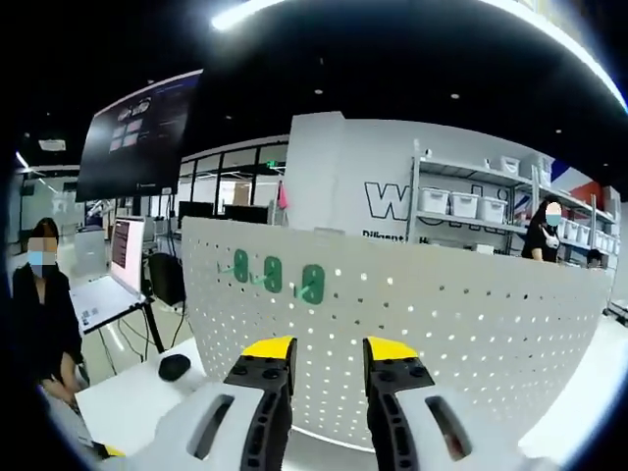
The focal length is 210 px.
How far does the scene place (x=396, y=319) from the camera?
0.185 meters

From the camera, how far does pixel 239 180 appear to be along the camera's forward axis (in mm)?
3906

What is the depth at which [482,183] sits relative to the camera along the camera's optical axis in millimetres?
2105

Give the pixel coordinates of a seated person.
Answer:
(43, 314)

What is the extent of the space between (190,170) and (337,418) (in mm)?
5745

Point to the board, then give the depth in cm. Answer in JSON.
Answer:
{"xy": [443, 314], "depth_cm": 16.8}

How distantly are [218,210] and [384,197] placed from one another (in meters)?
3.411

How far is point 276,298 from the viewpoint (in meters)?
0.235

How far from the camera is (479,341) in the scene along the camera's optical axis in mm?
153

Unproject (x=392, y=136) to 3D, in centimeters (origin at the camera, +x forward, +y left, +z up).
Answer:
(243.3, -90.0, 139.6)

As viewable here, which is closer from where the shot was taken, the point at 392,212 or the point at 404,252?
the point at 404,252

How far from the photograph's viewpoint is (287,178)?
280.1 centimetres

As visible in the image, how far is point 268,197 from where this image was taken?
3656mm

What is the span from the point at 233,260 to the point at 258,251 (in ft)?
0.163

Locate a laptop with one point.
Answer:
[112,285]

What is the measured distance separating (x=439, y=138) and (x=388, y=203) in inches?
46.35

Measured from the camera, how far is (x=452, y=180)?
2241 mm

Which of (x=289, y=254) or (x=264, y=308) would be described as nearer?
(x=289, y=254)

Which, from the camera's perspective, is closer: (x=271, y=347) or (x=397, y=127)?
(x=271, y=347)

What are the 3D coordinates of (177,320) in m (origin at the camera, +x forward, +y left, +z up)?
(1.552, 1.470, -0.786)
